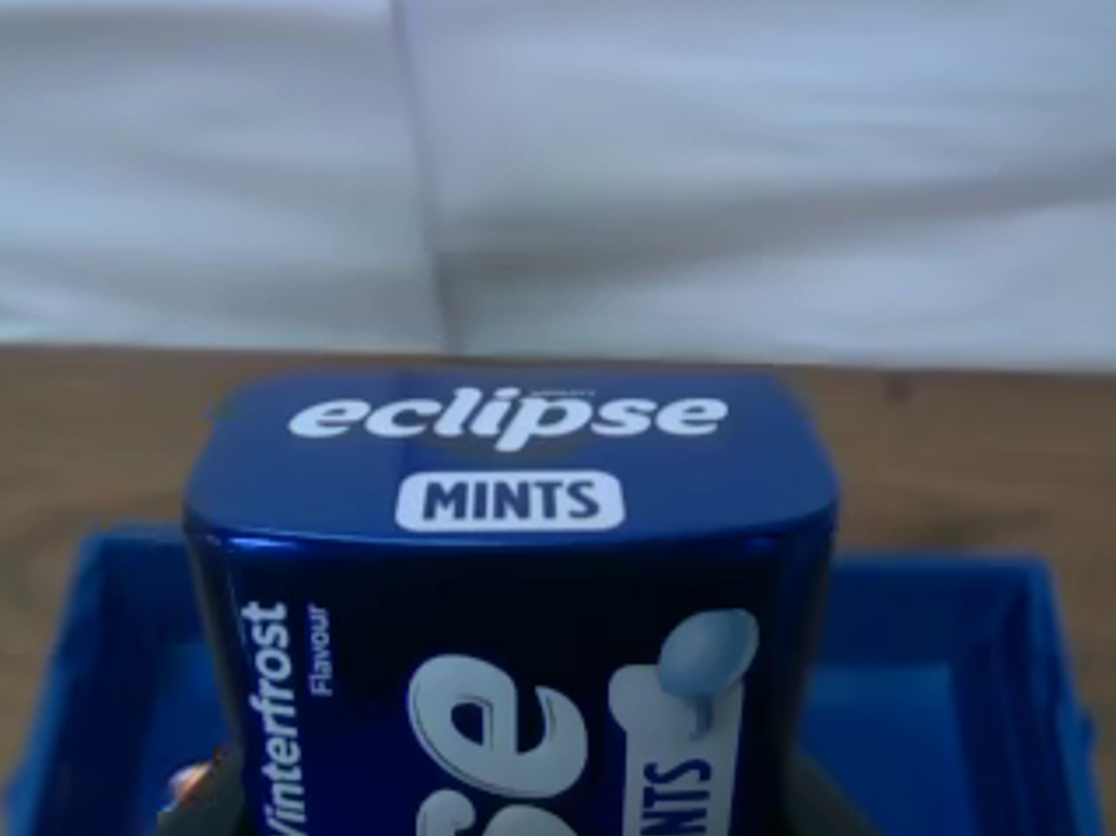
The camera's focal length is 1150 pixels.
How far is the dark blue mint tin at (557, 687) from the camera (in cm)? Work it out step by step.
Actual size ~ 3.4 cm
Edges: (222, 687), (802, 687)
Size in pixels = 802 - 222 = 580 px
Depth = focal length * actual size / size in pixels = 1150 * 3.4 / 580 = 6.7 cm
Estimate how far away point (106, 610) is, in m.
0.34
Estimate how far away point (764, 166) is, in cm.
36.1
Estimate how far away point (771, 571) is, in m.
0.06
